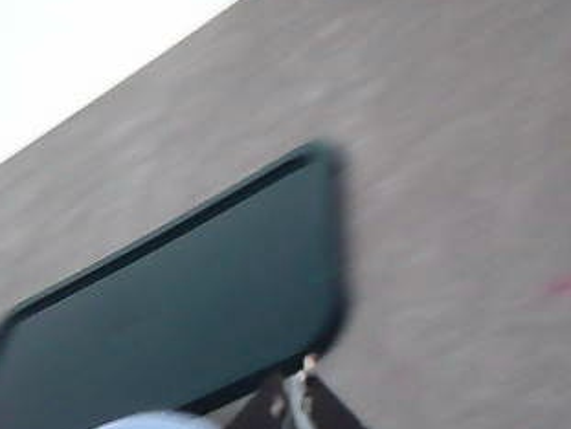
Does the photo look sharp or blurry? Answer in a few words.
It looks blurry.

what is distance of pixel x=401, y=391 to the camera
About 29.6 centimeters.

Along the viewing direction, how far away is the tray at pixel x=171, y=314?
About 42.5 centimeters.

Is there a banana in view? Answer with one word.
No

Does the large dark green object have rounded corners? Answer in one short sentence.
Yes, its visible corners are rounded.

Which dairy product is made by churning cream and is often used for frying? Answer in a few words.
It is butter.

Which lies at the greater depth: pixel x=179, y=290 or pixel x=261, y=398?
Pixel x=179, y=290.

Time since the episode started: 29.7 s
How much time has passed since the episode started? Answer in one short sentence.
29.7 seconds have passed since the episode started.

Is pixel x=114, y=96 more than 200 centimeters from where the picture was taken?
No.

